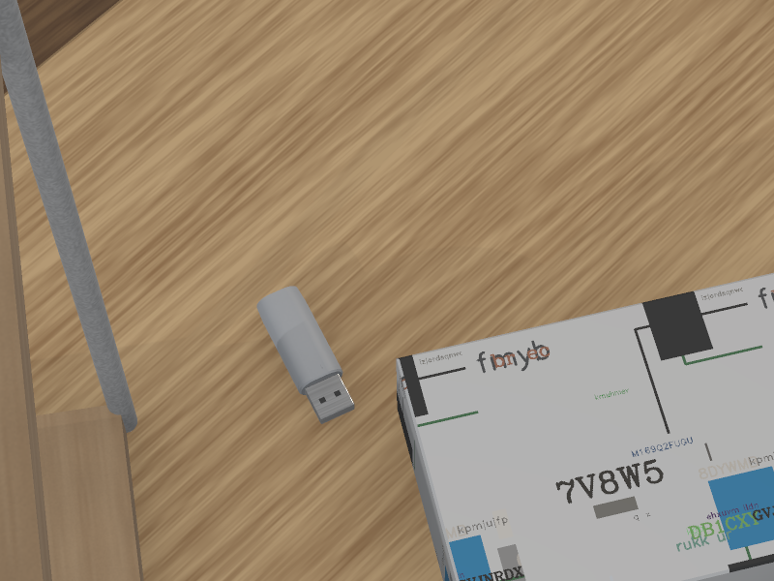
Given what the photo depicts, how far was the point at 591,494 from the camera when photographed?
0.659 meters

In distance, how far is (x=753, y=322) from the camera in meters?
0.683

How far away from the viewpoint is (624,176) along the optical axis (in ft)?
2.466

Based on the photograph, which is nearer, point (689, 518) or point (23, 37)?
point (23, 37)

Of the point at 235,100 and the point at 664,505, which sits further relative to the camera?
the point at 235,100

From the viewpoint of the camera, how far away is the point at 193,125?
762 mm

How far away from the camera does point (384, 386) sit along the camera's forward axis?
2.358 feet

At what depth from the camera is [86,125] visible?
0.763 m

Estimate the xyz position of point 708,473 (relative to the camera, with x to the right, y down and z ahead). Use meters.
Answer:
(0.096, 0.055, 0.661)

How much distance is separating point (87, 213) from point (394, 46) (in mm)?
122

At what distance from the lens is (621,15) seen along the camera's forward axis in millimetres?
780

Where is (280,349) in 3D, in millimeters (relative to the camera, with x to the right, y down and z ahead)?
(-34, 19, 716)

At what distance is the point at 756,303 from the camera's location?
68.6cm

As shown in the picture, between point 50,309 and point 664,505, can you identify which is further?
point 50,309

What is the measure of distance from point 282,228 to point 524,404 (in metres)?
0.119

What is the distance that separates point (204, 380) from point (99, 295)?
9.9 cm

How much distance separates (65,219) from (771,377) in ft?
0.741
